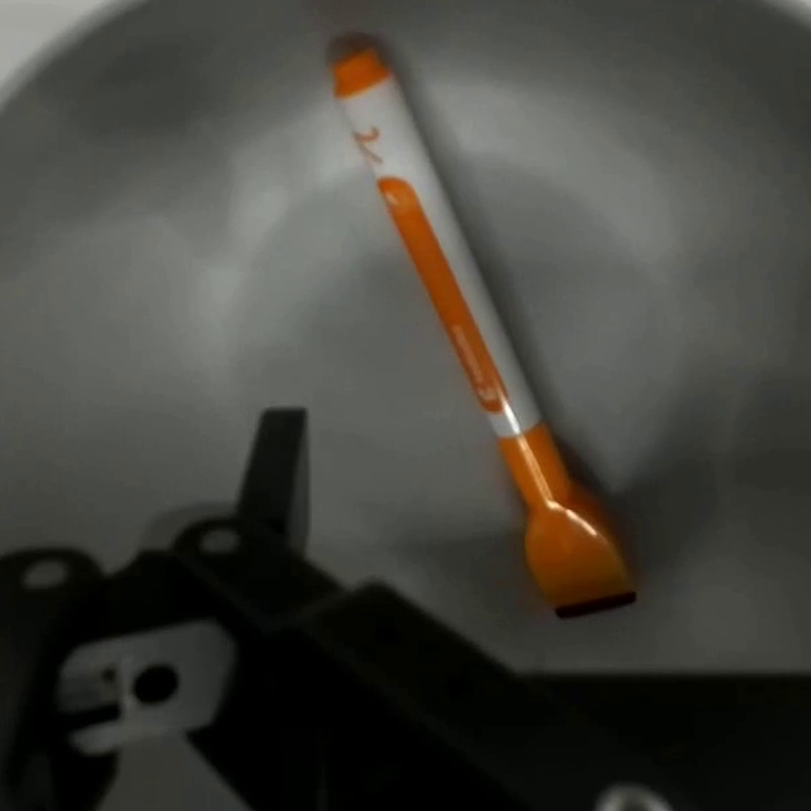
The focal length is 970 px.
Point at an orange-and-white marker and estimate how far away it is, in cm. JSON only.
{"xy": [579, 570], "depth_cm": 18.4}
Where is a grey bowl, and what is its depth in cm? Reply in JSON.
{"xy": [762, 262], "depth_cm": 16.3}
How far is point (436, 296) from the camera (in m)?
0.17
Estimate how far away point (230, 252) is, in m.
0.18
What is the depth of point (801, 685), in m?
0.09
